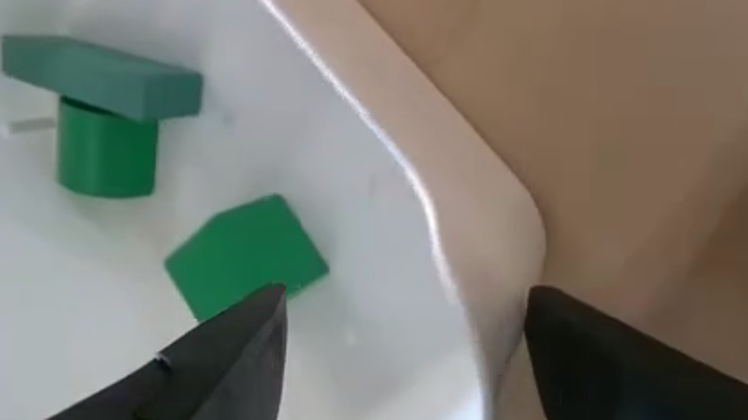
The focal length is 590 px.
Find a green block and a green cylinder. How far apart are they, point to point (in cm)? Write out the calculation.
Green block: at (247, 252), depth: about 18.0 cm
Green cylinder: at (107, 143), depth: about 20.0 cm
Offset in the image plane: about 6.3 cm
Depth offset = 20.0 - 18.0 = 2.0 cm
Straight-line distance = sqrt(offset in the image plane^2 + depth offset^2) = sqrt(6.3^2 + 2.0^2) = 6.6 cm
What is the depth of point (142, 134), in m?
0.206
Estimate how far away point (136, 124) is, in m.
0.203
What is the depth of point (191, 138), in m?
0.204
